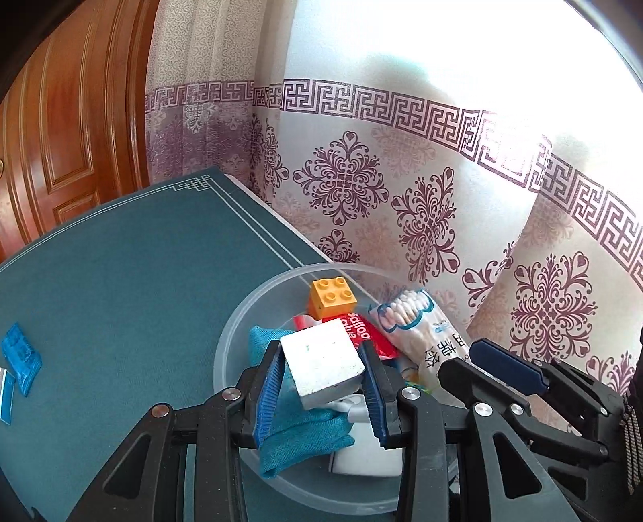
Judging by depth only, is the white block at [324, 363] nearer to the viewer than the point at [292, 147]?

yes

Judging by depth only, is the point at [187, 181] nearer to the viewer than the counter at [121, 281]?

no

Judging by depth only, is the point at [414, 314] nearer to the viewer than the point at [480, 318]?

yes

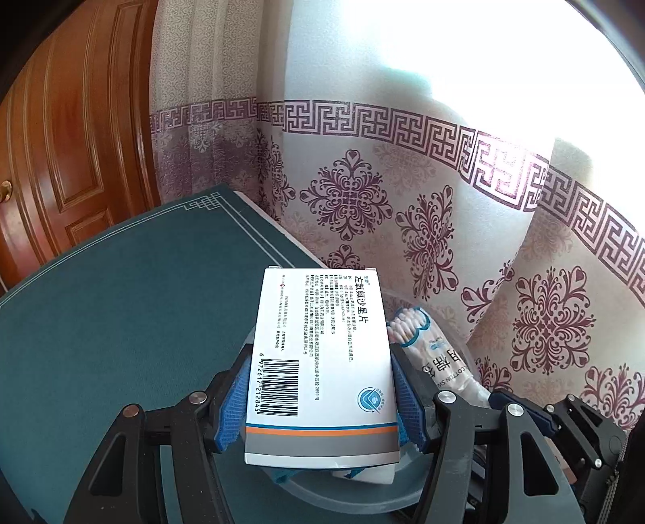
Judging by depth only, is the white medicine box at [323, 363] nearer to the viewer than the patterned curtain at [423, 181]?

yes

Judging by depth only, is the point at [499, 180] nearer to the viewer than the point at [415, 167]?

yes

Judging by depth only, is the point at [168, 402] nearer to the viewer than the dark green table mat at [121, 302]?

yes

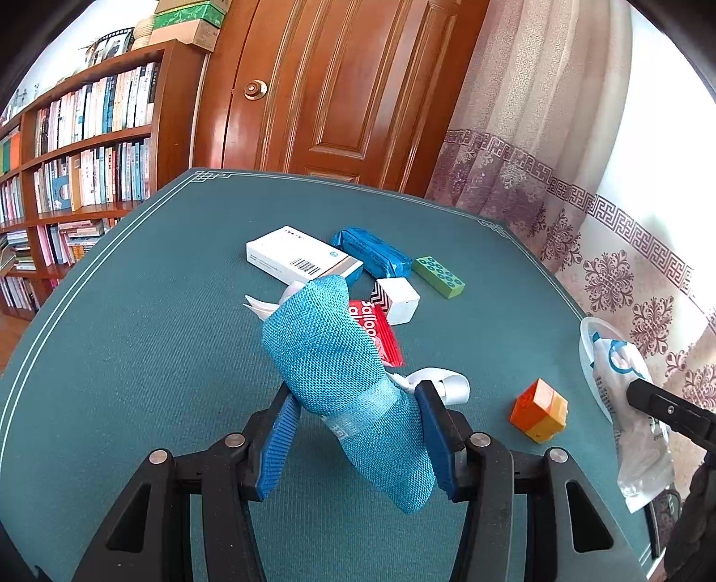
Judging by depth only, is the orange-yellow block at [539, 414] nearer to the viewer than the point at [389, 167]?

yes

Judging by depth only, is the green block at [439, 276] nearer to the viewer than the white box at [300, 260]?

no

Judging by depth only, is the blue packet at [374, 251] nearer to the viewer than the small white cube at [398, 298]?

no

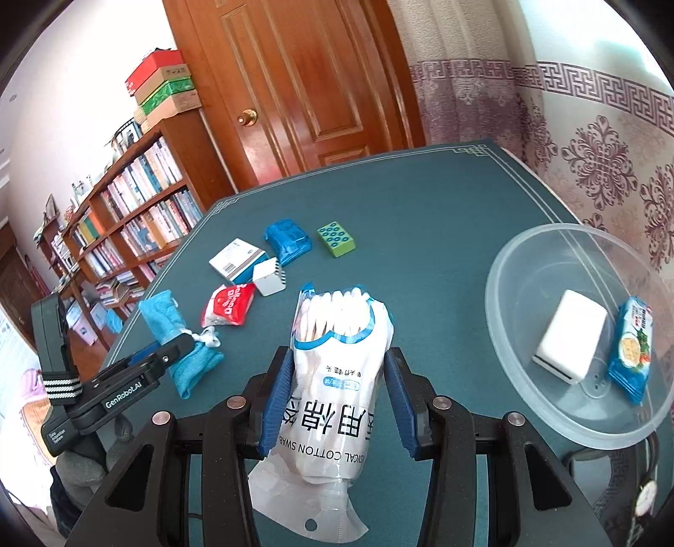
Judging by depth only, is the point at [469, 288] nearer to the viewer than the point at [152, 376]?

no

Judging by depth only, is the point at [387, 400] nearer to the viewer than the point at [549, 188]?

yes

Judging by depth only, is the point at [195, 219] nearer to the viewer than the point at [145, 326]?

no

